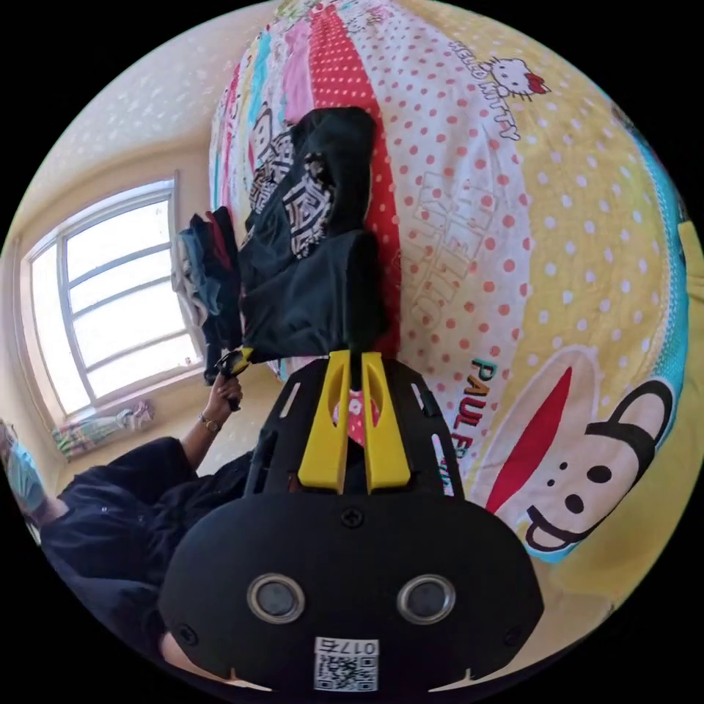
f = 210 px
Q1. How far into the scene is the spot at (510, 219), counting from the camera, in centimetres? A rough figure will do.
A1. 8 centimetres from the camera.

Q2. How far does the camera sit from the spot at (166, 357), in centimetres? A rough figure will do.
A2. Approximately 128 centimetres.

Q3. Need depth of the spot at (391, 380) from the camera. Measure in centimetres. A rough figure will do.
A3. The depth is 10 centimetres.

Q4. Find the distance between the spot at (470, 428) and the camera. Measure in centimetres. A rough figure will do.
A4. Its depth is about 14 centimetres.

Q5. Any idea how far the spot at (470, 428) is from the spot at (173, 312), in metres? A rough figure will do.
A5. Roughly 1.89 metres in a straight line.

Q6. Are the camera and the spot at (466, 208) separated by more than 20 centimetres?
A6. No.

